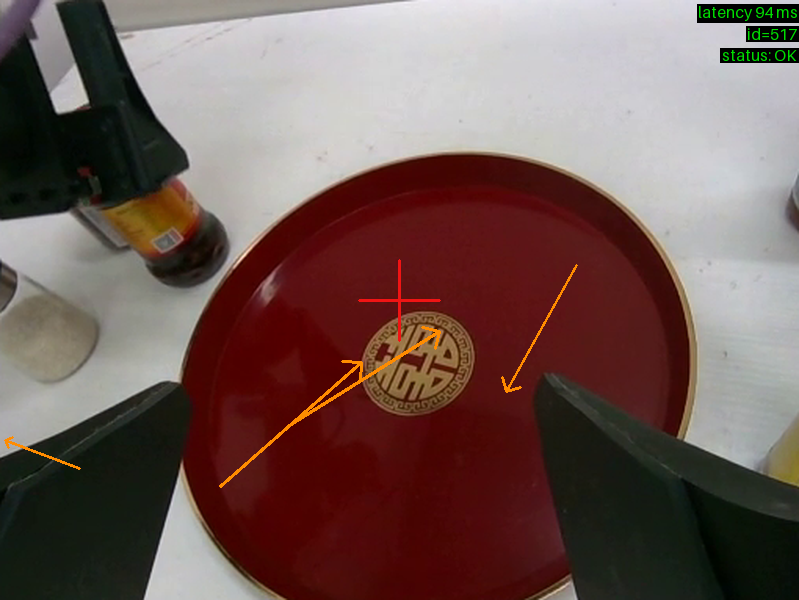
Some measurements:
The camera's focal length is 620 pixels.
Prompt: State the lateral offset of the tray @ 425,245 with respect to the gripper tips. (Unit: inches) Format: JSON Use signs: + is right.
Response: {"right_in": 1.5}

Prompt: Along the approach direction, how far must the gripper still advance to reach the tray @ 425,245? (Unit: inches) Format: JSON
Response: {"answer_in": 8.8}

